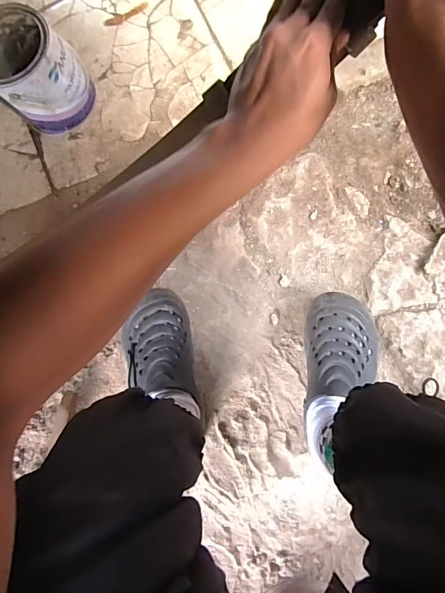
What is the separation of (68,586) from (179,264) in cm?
49.4

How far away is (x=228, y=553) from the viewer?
62.6cm

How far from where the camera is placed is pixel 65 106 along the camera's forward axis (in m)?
0.625

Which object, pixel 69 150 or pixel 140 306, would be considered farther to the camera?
pixel 69 150

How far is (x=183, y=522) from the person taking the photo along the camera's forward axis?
0.319 m

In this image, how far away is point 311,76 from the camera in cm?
25.4

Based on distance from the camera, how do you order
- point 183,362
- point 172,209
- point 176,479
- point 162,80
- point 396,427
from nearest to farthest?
1. point 172,209
2. point 396,427
3. point 176,479
4. point 183,362
5. point 162,80

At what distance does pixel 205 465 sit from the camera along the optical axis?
63.2cm

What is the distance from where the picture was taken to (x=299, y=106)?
0.854 ft

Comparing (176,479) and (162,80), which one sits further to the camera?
(162,80)

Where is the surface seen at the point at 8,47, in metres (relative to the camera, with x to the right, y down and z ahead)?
(-0.360, -0.422, 0.616)

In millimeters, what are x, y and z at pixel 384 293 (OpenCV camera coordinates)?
(261, -6, 598)

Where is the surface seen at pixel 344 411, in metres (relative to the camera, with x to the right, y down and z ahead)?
(0.123, 0.113, 0.388)

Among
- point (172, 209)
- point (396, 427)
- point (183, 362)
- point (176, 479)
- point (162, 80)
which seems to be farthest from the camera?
point (162, 80)

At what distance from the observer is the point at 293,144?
274 mm

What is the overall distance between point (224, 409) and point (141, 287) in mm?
440

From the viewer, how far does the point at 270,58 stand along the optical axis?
0.258m

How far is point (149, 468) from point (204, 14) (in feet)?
2.487

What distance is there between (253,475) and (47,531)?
0.467 m

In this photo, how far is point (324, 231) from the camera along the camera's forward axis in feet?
2.032

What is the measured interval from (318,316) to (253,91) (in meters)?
0.380

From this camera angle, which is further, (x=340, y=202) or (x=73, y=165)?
(x=73, y=165)

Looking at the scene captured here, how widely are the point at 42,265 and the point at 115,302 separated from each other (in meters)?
0.046
